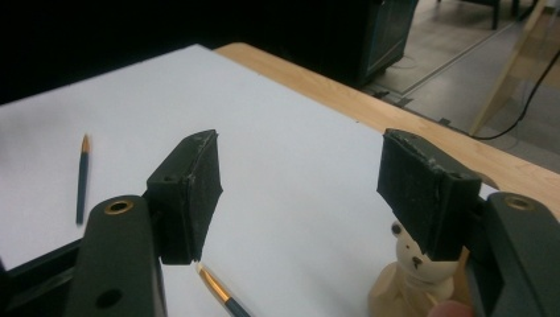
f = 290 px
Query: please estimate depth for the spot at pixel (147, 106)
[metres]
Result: 0.427 m
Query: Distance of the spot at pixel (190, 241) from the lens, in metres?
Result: 0.078 m
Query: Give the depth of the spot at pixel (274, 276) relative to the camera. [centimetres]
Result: 23.1 cm
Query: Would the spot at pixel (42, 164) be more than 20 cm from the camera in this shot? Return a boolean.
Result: True
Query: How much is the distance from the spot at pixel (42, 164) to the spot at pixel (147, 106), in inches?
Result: 5.9 in
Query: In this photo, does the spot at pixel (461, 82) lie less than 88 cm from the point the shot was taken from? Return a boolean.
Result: False
